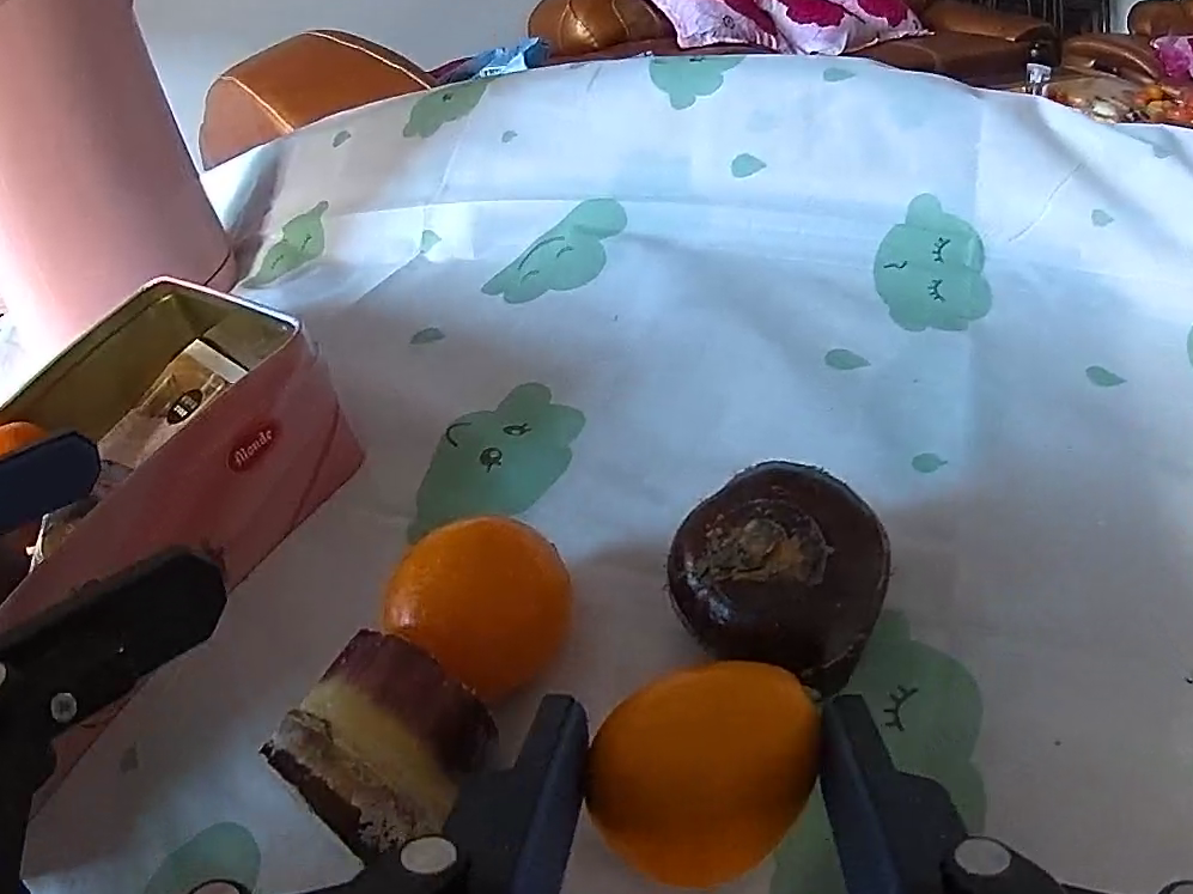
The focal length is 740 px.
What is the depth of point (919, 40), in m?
2.308
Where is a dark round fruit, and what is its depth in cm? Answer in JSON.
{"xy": [779, 563], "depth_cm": 13.7}
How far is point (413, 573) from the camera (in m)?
0.138
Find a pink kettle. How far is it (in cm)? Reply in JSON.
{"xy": [107, 190], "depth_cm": 23.9}
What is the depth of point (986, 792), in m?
0.124
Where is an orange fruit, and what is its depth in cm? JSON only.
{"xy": [480, 590], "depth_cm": 13.4}
